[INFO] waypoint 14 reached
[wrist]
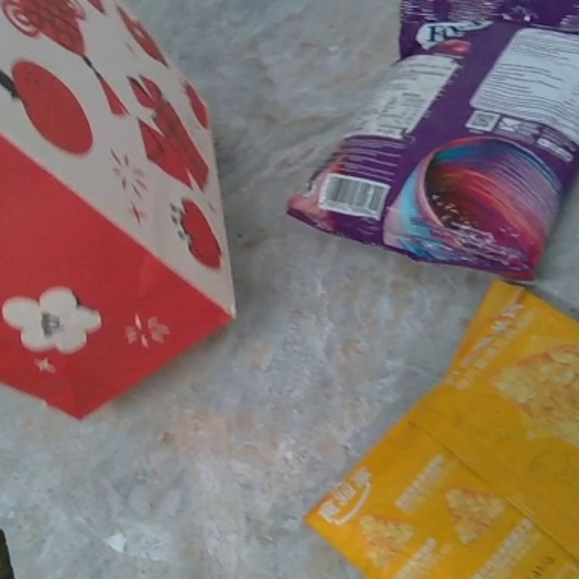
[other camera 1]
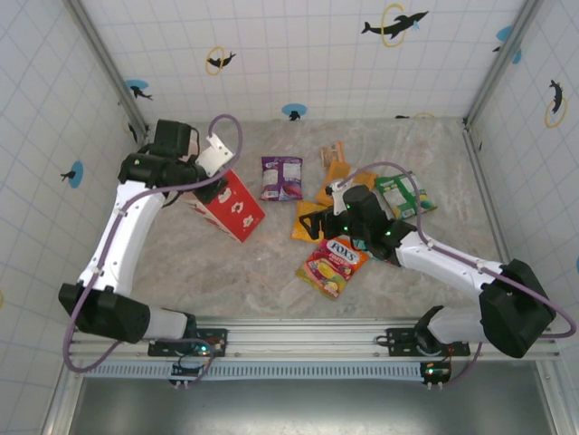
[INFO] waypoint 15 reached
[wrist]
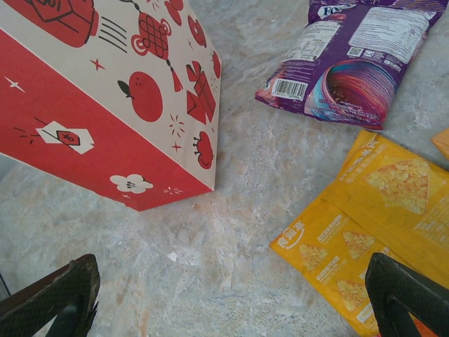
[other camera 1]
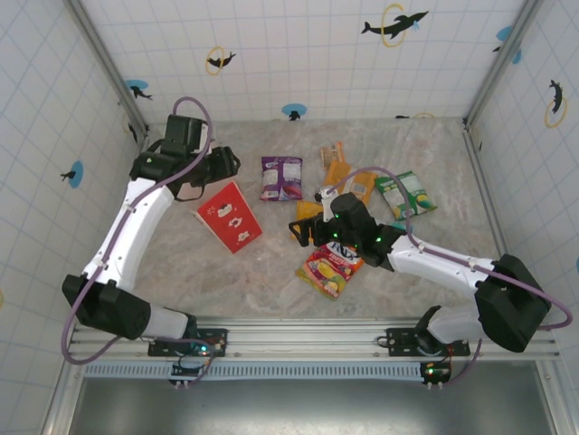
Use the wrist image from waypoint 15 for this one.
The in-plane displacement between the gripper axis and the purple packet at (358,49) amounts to 0.119 metres right and 0.062 metres up.
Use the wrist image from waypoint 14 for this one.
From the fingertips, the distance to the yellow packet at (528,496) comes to 0.139 metres.
